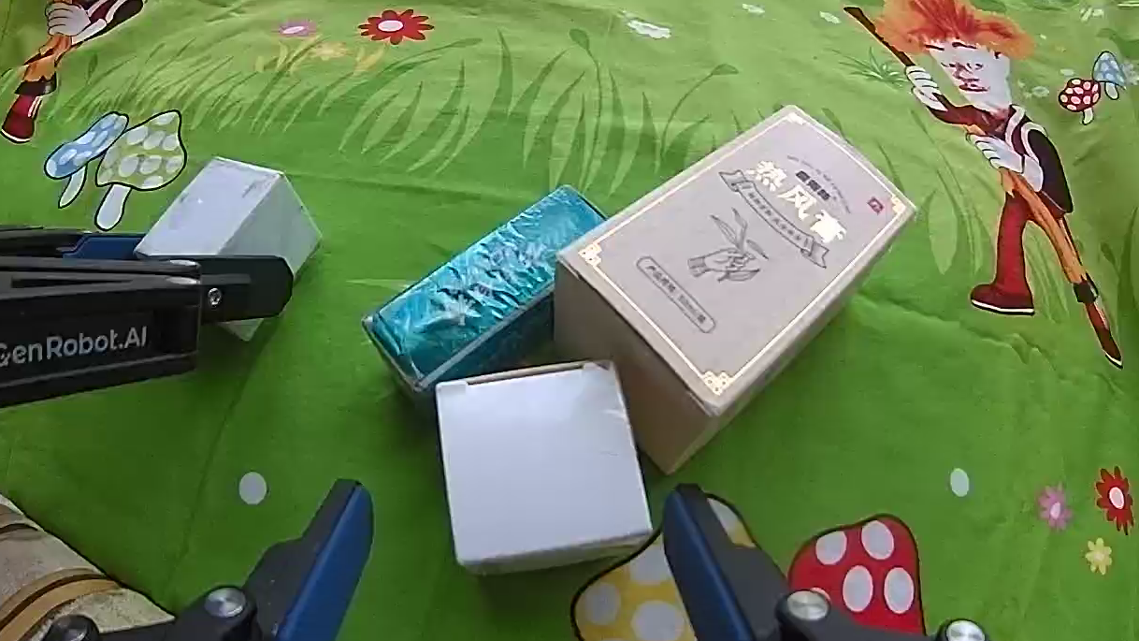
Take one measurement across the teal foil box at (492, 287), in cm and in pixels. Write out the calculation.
True span ≈ 3.5 cm
Edges: (466, 248), (537, 352)
Span in pixels = √((537 - 466)² + (352 - 248)²) = 126 px
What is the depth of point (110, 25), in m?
0.281
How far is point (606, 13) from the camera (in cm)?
25.4
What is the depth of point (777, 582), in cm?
8.0
